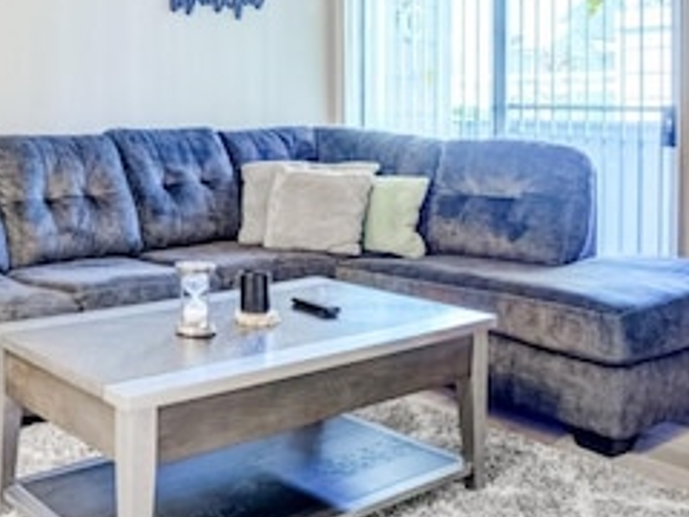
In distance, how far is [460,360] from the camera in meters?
2.68

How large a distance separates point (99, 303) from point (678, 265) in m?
2.09

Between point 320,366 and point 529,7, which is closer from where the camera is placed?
point 320,366

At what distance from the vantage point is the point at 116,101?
14.2 feet

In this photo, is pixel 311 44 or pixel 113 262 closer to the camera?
pixel 113 262

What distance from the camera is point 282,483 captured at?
8.08ft

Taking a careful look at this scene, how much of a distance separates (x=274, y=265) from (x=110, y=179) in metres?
0.79

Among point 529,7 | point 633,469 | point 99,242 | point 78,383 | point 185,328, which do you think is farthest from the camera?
point 529,7

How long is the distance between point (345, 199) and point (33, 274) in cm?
142

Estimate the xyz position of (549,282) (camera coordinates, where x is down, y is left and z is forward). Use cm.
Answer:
(7, -64, 331)

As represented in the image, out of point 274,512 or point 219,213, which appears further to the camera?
point 219,213

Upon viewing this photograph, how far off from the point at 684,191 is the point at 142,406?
3038mm

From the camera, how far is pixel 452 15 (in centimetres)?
483

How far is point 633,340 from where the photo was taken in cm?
308

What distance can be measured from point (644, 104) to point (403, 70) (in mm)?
1288

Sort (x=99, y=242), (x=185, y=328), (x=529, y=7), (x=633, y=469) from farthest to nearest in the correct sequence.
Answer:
(x=529, y=7)
(x=99, y=242)
(x=633, y=469)
(x=185, y=328)

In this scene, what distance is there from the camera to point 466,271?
3575 millimetres

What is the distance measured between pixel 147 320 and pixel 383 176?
6.84ft

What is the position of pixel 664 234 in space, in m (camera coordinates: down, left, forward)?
(-0.12, -1.28, 4.28)

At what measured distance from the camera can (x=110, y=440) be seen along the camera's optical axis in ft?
6.30

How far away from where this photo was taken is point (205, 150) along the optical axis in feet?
14.1

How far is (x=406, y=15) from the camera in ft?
16.5

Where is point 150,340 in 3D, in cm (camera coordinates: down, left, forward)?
(20, 47, 223)
